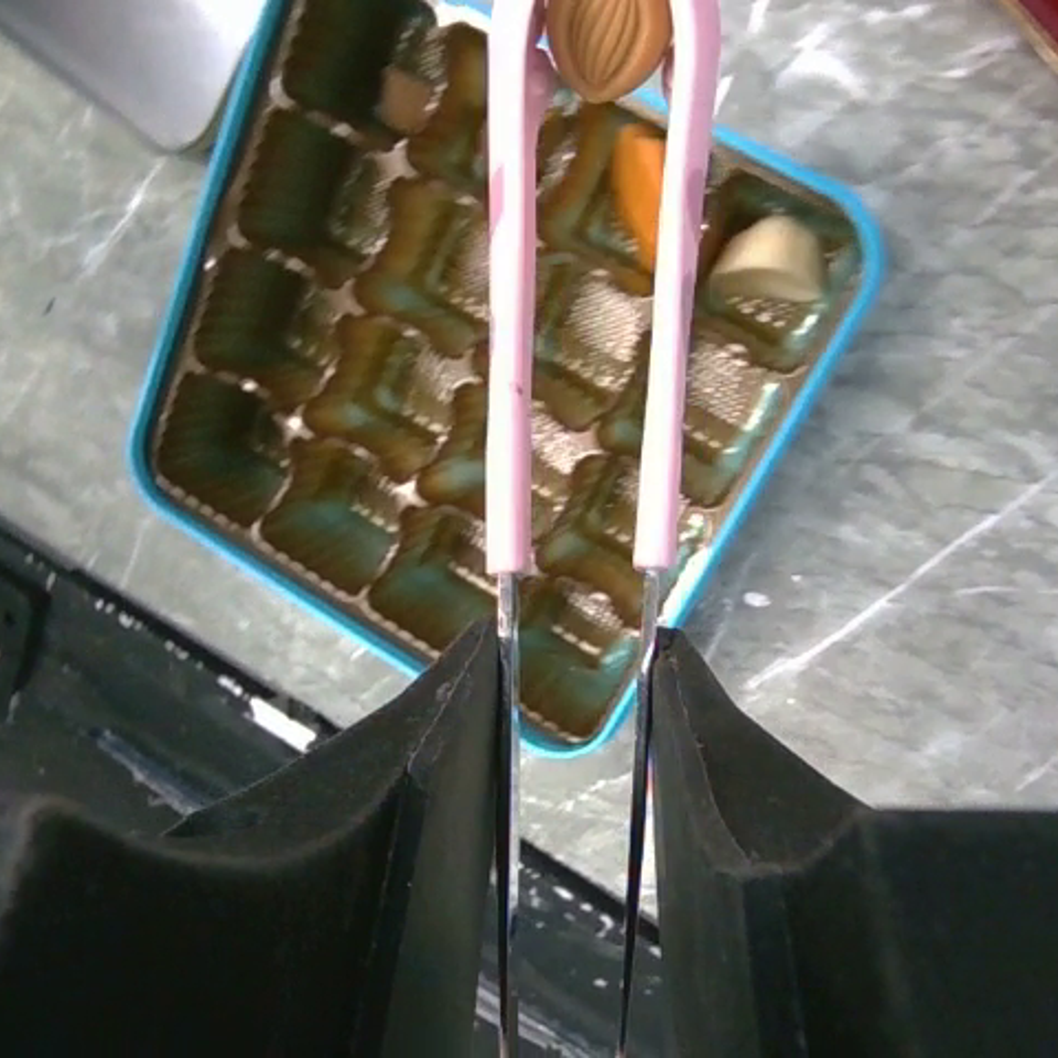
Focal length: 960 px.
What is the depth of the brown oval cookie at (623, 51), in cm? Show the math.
True size ~ 1.7 cm
Opposite edges: (552, 51), (668, 51)
Size in pixels = 668 - 552 = 116 px
Depth = focal length * true size / size in pixels = 960 * 1.7 / 116 = 14.1 cm
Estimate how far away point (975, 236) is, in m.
0.279
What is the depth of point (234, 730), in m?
0.398
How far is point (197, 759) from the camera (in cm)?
40.7
